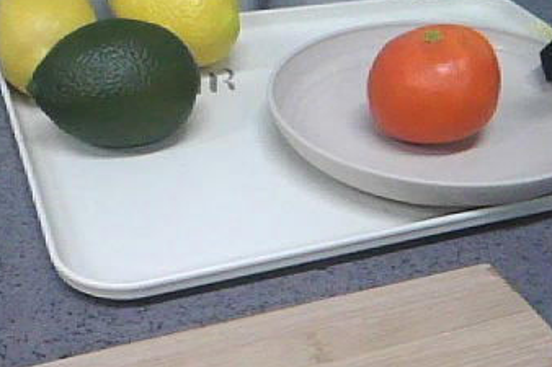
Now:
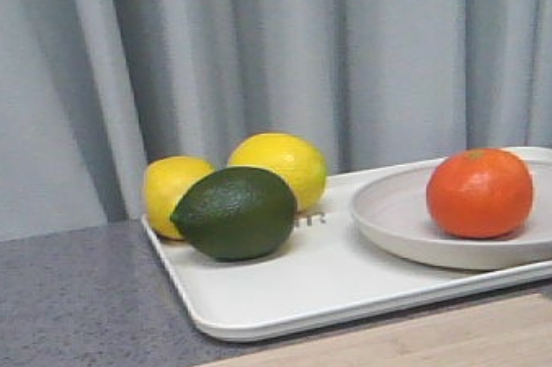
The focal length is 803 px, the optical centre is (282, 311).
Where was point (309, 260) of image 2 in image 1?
[211, 159]
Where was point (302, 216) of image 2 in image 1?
[205, 74]
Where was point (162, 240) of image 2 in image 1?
[18, 100]
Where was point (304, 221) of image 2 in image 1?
[207, 82]
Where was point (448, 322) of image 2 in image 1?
[378, 307]
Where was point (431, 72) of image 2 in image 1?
out of view
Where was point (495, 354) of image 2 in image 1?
out of view
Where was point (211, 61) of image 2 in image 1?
out of view
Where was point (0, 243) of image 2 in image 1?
out of view
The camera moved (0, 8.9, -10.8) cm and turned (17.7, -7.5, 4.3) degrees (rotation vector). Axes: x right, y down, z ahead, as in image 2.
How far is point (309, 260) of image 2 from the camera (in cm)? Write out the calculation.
Same point in image 1: (211, 159)
Lens distortion: small
With the camera's turn undone = (211, 159) rotated by (-17.7, 7.5, -4.3) degrees = (315, 411)
Disparity in y = 411 - 260 = 151 px
Pixels from centre = 411 - 311 = 100 px
Depth = (focal length * move down - pixels from centre * move ahead) / disparity = (803 * 8.9 - 100 * (-10.8)) / 151 = (7146.7 - (-1080)) / 151 = 8226.7 / 151 = 54.5 cm
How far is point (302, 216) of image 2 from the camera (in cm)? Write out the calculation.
Same point in image 1: (205, 74)
Lens distortion: small
With the camera's turn undone = (205, 74) rotated by (-17.7, 7.5, -4.3) degrees = (304, 331)
Disparity in y = 331 - 216 = 115 px
Pixels from centre = 331 - 311 = 20 px
Depth = (focal length * move down - pixels from centre * move ahead) / disparity = (803 * 8.9 - 20 * (-10.8)) / 115 = (7146.7 - (-216)) / 115 = 7362.7 / 115 = 64.0 cm
